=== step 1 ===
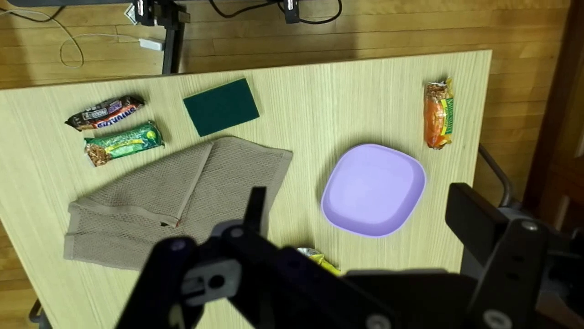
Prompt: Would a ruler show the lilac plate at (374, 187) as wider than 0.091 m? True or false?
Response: true

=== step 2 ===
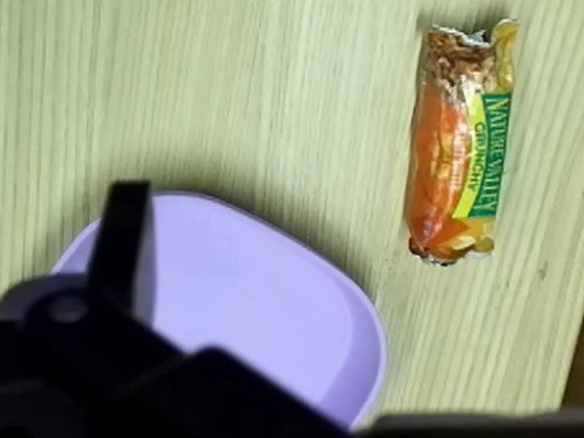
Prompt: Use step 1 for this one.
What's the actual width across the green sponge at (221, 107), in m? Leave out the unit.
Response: 0.070

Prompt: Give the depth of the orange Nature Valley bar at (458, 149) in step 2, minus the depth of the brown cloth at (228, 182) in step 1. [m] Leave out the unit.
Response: -0.168

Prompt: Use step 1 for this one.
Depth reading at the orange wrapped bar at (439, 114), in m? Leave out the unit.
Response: 0.580

